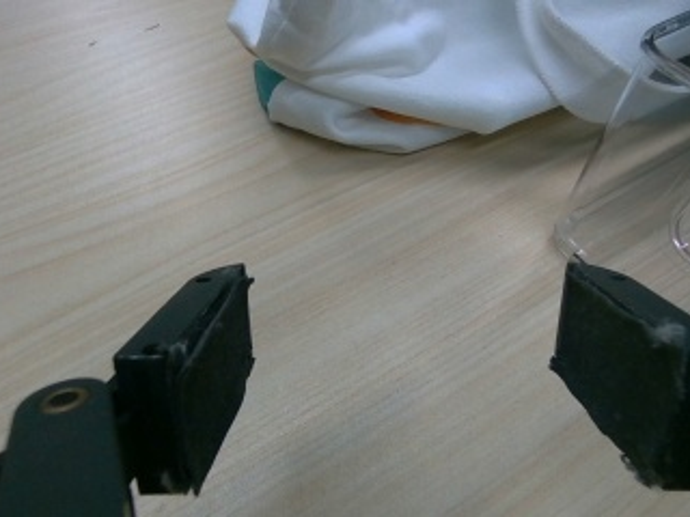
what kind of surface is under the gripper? It's a light surface with a wood-grain pattern.
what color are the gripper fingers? The gripper fingers are black.
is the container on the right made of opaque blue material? no, it's clear and see-through
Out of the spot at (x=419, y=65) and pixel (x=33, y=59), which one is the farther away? Pixel (x=33, y=59).
